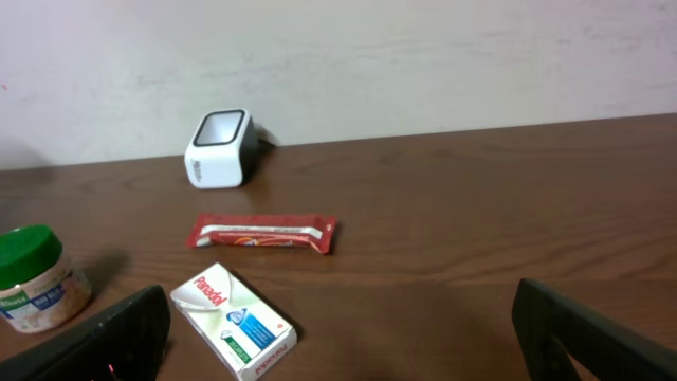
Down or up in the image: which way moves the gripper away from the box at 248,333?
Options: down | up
up
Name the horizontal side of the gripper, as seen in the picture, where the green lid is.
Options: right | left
left
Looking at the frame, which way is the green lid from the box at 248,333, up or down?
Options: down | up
up
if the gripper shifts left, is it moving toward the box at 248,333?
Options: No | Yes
Yes
